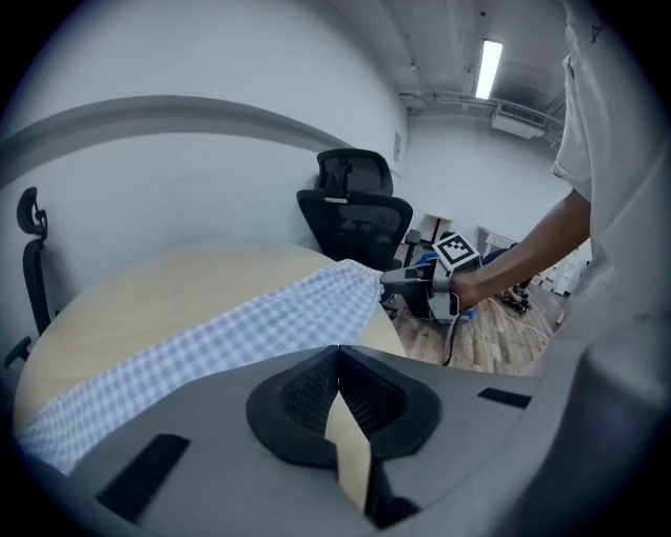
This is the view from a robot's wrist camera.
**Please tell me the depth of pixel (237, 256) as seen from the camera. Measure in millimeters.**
461 mm, roughly.

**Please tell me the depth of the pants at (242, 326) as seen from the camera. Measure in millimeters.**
222 mm, roughly.

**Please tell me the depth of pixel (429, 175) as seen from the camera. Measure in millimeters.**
2907 mm, roughly.

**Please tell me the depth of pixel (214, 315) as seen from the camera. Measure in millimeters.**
234 mm, roughly.

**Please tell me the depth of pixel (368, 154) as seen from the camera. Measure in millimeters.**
476 mm, roughly.

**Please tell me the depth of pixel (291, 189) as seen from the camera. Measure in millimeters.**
1282 mm, roughly.

